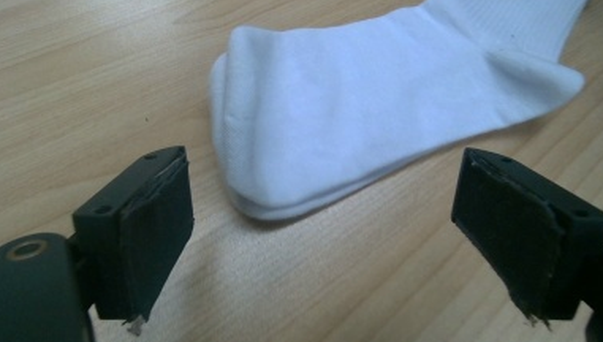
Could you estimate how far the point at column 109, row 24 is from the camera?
6.7 inches

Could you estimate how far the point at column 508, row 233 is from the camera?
3.2 inches

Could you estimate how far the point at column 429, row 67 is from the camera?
6.8 inches

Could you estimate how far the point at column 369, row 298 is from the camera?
5.1 inches

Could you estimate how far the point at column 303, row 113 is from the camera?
5.9 inches

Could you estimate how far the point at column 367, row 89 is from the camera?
6.3 inches

